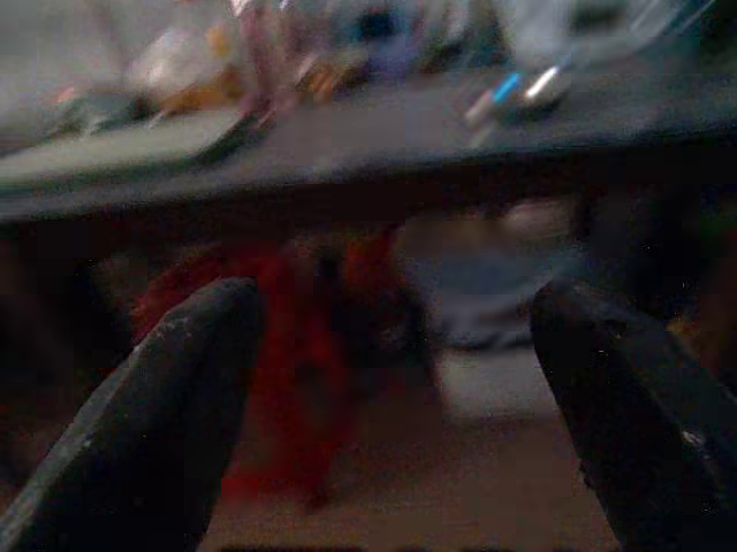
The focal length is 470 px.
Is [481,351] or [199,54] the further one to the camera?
[481,351]

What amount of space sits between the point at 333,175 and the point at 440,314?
0.492 m

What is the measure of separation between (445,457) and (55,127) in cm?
90.7

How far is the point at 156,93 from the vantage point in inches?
29.67

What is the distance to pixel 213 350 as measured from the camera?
72 mm

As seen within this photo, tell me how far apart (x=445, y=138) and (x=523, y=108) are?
9.0 centimetres

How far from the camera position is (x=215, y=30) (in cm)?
74.2

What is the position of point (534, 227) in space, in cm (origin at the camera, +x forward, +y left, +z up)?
(103.9, -36.1, 10.7)

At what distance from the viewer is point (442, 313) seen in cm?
91.3

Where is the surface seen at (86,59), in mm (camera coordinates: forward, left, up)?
(922, 567, 429)

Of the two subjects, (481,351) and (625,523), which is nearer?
(625,523)

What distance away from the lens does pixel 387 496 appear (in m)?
0.874

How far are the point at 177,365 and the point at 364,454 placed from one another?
0.952 metres

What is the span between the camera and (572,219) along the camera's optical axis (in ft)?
3.450

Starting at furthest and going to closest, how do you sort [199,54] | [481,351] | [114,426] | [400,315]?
[400,315]
[481,351]
[199,54]
[114,426]

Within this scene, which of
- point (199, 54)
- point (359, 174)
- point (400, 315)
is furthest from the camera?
point (400, 315)

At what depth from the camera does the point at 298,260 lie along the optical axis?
0.865 m

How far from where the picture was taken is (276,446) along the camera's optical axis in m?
0.840

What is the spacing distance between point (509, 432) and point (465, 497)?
0.528ft

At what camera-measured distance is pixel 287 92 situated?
0.841m

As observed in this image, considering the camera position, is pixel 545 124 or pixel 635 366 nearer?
pixel 635 366

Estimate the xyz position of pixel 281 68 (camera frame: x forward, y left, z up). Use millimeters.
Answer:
(829, 162, 368)

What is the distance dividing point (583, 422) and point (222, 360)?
0.201 feet
